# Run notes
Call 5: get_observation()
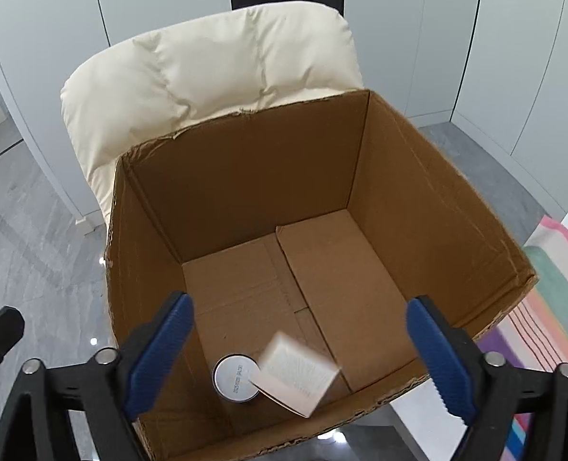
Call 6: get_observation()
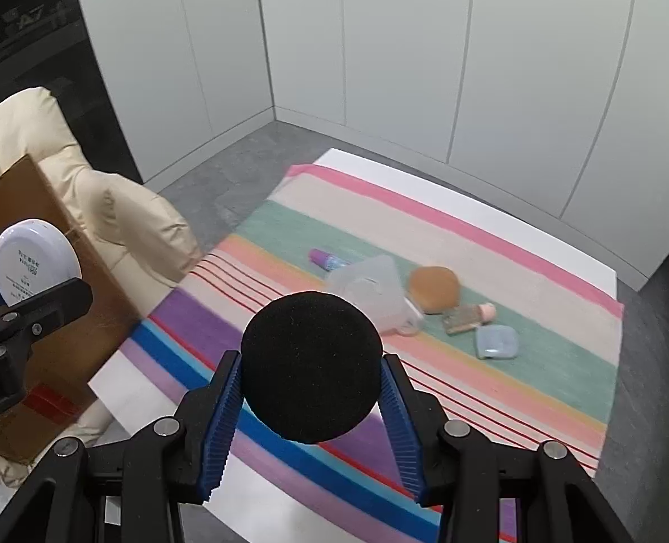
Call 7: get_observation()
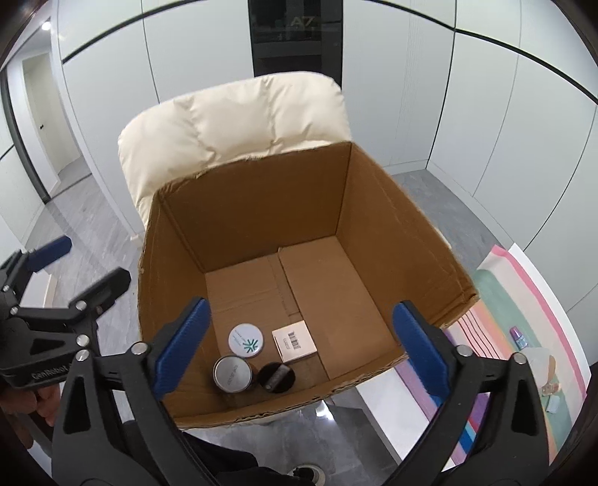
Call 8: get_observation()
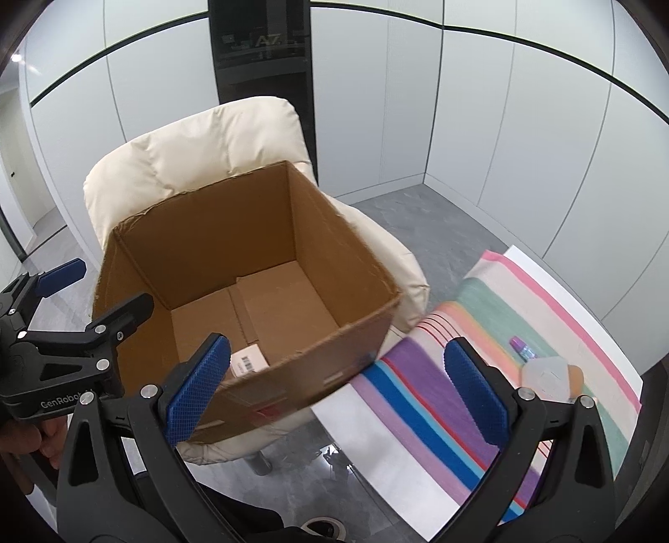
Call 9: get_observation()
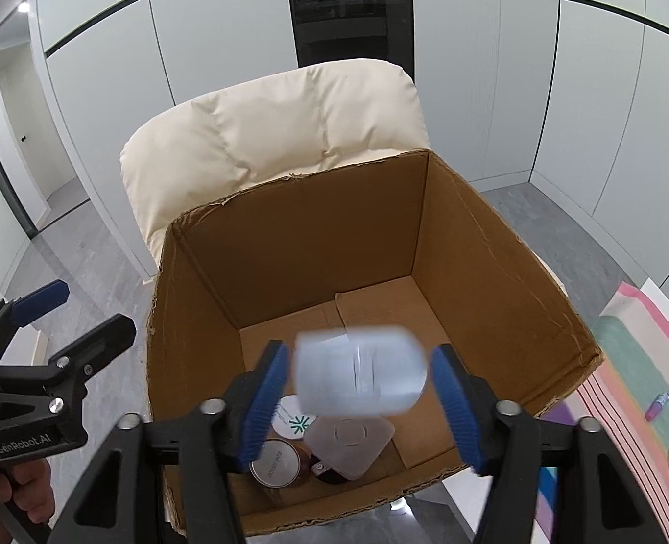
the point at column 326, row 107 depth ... 44.6 cm
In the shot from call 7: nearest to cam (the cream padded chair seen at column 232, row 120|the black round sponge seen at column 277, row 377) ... The black round sponge
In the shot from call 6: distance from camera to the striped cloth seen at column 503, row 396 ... 32.1 cm
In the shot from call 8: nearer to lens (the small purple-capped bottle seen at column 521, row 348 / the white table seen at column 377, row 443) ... The white table
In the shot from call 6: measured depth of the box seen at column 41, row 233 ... 11.8 cm
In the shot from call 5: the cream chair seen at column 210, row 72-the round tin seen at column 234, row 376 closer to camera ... The round tin
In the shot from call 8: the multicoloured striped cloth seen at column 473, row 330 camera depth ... 35.9 cm
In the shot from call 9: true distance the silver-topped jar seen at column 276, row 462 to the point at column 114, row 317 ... 22.2 cm
